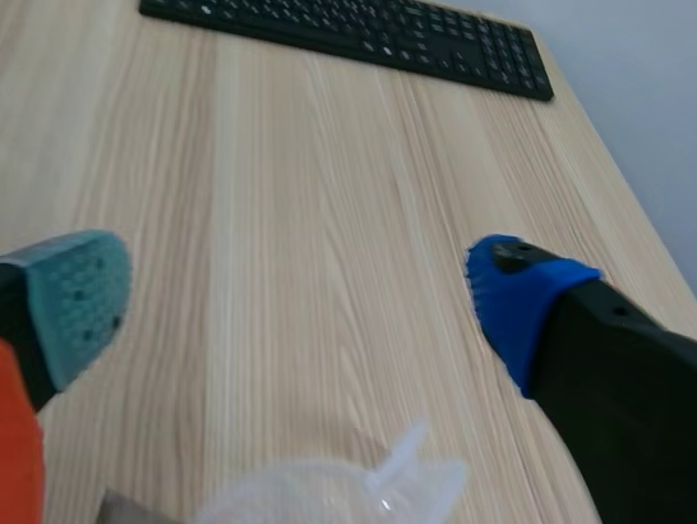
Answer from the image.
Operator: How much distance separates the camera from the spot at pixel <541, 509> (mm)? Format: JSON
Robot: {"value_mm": 277}
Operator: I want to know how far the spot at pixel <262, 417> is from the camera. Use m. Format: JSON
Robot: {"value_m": 0.261}
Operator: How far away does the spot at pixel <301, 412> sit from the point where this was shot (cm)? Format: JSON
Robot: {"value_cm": 26.8}
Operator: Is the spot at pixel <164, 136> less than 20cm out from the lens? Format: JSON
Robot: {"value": false}
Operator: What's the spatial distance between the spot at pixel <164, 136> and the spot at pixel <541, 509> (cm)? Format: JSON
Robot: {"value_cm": 33.3}
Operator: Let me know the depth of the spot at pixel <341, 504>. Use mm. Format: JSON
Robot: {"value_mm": 249}
